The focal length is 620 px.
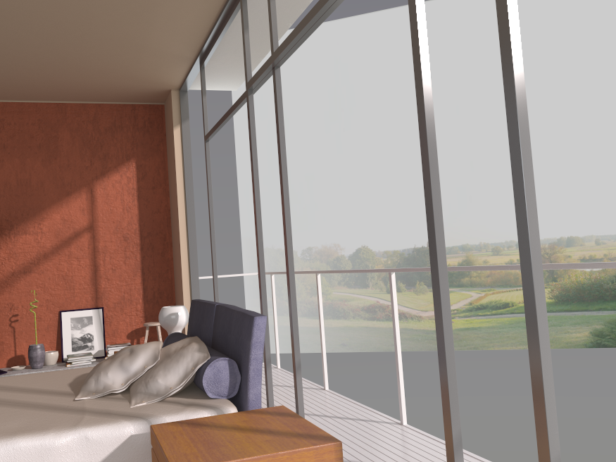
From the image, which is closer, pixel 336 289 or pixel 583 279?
pixel 583 279

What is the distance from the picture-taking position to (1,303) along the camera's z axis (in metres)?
6.59

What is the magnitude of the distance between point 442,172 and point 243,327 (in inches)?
803

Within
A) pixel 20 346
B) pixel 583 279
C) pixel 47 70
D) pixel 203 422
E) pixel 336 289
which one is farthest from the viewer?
pixel 336 289

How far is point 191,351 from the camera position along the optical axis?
3.06 m

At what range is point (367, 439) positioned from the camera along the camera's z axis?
3802mm

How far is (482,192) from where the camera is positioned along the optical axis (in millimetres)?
22093

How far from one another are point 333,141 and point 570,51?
8.75 metres

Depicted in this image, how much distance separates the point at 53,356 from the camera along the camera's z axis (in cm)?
651

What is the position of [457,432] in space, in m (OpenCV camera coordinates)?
(0.50, 0.68, 2.12)

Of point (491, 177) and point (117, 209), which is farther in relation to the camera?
point (491, 177)

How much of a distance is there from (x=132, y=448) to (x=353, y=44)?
22792 millimetres

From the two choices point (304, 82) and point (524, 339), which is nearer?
point (524, 339)

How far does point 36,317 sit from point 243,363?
464 cm

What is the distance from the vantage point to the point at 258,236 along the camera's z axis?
4.22 m

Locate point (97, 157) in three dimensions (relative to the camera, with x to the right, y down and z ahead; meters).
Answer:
(-2.40, -0.84, 7.04)

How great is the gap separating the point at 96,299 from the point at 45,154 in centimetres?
171

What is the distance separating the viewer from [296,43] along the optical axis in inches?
135

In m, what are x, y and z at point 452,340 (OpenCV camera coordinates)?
(0.49, 0.37, 2.14)

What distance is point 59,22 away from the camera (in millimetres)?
4789

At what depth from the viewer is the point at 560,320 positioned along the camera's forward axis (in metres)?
21.2

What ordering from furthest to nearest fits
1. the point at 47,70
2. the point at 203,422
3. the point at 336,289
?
the point at 336,289 > the point at 47,70 > the point at 203,422

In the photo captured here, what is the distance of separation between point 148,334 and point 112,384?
151 inches
